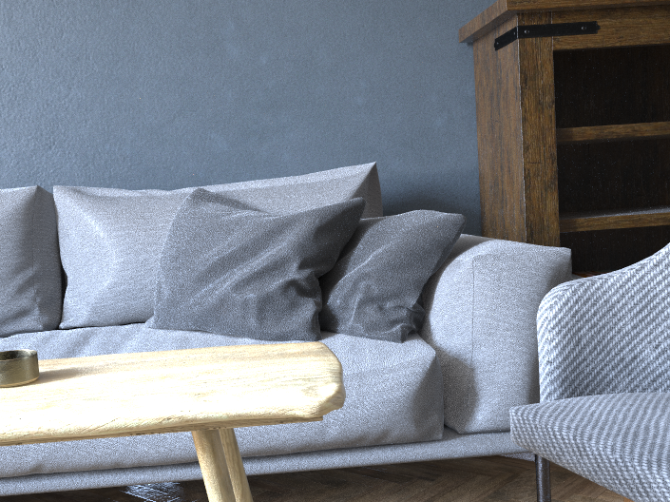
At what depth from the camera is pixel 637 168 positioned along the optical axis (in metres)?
2.58

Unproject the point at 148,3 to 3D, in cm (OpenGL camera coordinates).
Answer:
(-54, 72, -243)

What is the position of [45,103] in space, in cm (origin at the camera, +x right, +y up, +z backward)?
(-85, 43, -242)

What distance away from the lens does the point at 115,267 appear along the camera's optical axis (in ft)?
6.84

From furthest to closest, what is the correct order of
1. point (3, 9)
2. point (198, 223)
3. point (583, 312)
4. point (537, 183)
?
point (3, 9), point (537, 183), point (198, 223), point (583, 312)

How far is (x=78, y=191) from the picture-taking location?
7.11ft

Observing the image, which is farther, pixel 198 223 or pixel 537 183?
pixel 537 183

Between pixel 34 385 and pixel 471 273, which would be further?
pixel 471 273

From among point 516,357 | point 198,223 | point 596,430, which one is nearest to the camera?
point 596,430

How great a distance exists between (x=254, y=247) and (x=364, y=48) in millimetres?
928

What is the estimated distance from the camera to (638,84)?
2.56 metres

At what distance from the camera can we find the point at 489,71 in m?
2.38

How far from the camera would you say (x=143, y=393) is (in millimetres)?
838

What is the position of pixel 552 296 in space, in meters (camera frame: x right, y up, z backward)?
(0.32, -0.07, -1.28)

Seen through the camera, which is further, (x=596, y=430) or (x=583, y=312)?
(x=583, y=312)

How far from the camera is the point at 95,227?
2096 mm

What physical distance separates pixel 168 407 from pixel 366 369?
90 cm

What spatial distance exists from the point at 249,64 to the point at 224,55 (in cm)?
8

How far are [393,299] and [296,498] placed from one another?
58cm

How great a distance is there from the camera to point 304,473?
85.9 inches

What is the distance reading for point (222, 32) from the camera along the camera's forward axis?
2462 mm

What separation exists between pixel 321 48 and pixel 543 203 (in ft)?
2.65

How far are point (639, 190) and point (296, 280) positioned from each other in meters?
1.28
